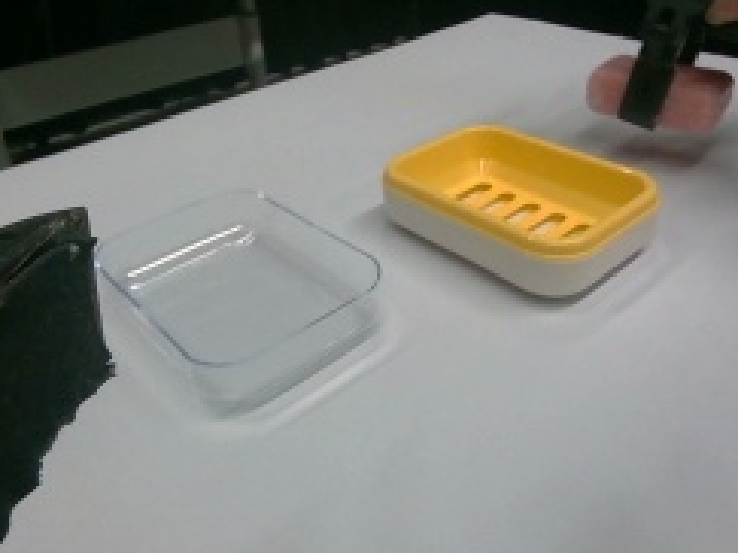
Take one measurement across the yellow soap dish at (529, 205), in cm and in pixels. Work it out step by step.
Physical size ≈ 13.6 cm
Opposite edges: (391, 166), (638, 249)
Size in the image = √((638 − 391)² + (249 − 166)²) = 261 px
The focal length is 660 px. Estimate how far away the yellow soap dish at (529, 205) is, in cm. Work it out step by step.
Distance = focal length × physical size ÷ size in the image = 660 × 13.6 ÷ 261 = 34.4 cm
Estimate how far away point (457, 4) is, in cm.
149.9
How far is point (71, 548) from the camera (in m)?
0.22
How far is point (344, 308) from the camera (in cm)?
27.8
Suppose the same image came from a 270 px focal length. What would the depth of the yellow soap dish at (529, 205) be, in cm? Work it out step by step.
Distance = focal length × physical size ÷ size in the image = 270 × 13.6 ÷ 261 = 14.1 cm
